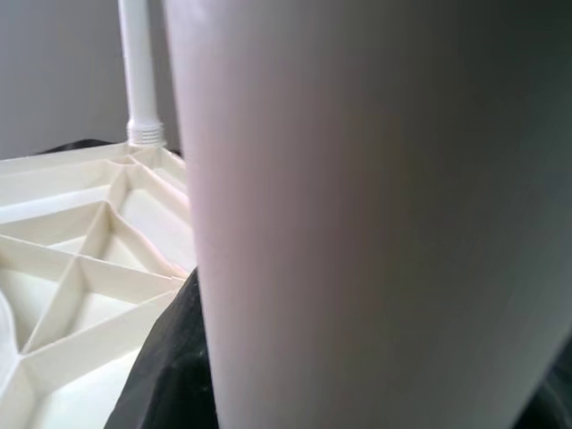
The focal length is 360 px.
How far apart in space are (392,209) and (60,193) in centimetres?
40.6

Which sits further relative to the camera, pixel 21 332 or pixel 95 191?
pixel 95 191

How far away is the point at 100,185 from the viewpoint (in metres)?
0.401

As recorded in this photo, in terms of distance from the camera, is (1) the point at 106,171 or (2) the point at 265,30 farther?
(1) the point at 106,171

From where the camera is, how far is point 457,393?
0.062 metres

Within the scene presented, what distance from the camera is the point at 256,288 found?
0.061 meters

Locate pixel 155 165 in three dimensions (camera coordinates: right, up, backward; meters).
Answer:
(-0.166, 0.053, -0.453)

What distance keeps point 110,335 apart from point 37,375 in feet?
0.130

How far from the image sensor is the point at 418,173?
0.159 ft

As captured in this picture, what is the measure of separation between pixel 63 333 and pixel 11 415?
53 mm

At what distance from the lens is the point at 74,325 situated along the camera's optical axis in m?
0.231

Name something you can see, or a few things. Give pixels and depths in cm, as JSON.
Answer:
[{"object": "loose white leg", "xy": [357, 224], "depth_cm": 5.2}]

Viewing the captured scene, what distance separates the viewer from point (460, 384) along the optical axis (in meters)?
0.061

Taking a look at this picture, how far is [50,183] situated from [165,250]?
17.9 cm

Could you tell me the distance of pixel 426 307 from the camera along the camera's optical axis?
0.055 meters

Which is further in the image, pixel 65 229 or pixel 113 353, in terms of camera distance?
pixel 65 229

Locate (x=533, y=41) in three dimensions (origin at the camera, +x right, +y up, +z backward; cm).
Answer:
(2.9, 2.0, -4.2)

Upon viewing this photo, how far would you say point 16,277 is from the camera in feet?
0.840
